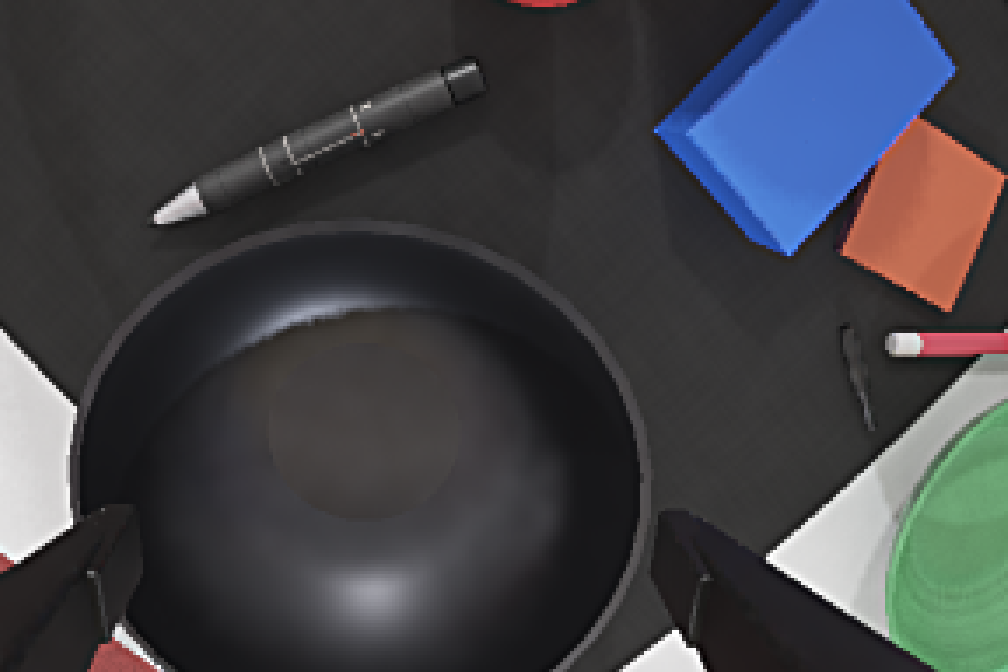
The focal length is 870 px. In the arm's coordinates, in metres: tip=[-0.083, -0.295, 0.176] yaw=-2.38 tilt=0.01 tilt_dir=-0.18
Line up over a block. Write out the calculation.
Block: pixel (810, 99)
Where the gripper would land: (396, 357)
Error right in the image ≈ 0.122 m
Error up in the image ≈ 0.090 m
Image right, in the arm's axes = (cos(yaw), sin(yaw)) = (cos(-2.38), sin(-2.38)) = (-0.724, -0.690)
Image up, in the arm's axes = (-sin(yaw), cos(yaw)) = (0.690, -0.724)
Move = error right * image right + error up * image up = 0.122 * (-0.724, -0.690) + 0.090 * (0.690, -0.724) = (-0.026, -0.149) m
New position = tip + move = (-0.083, -0.295) + (-0.026, -0.149) = (-0.109, -0.444) m
Length of the move = sqrt((-0.026)^2 + (-0.149)^2) = 0.151 m
Lined up before moving (within 0.02 m)? 0.151 >= 0.02, so no
